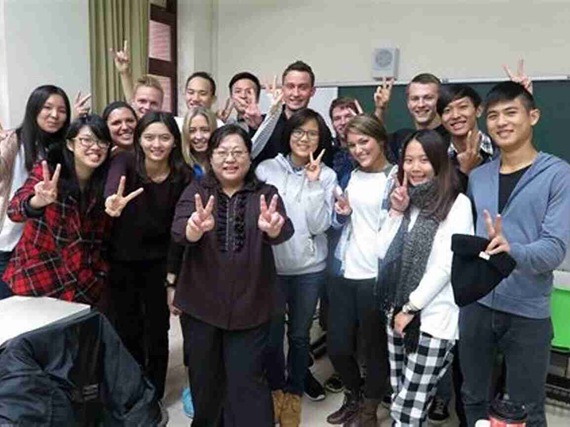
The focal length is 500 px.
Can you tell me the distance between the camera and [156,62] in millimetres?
5520

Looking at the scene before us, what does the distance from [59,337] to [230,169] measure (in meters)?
0.93

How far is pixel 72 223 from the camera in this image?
211 cm

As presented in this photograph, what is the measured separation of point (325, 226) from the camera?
2.28 m

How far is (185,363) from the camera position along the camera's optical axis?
259 cm

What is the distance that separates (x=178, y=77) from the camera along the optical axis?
19.1ft

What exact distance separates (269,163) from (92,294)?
986mm

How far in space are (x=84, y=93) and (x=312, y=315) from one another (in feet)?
10.9

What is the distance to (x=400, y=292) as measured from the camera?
6.47 ft

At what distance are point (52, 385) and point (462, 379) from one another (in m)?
1.81

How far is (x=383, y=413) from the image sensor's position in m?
2.60

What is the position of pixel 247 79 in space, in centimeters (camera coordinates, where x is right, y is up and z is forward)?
(-20, 74, 275)

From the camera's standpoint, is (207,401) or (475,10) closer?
(207,401)

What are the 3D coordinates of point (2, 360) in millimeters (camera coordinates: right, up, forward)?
(-678, -352, 1206)

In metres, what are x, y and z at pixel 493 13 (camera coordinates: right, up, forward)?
(1.84, 1.77, 4.41)

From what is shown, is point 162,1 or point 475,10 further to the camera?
point 162,1

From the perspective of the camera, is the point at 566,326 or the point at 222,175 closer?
the point at 222,175

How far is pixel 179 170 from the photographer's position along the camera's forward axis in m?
2.33

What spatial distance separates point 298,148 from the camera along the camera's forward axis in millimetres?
2296

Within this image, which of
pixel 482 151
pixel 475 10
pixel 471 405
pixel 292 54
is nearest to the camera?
pixel 471 405

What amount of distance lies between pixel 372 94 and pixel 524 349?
350 centimetres

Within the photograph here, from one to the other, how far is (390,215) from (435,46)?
3.20 meters

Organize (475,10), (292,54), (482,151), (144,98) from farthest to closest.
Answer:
(292,54), (475,10), (144,98), (482,151)
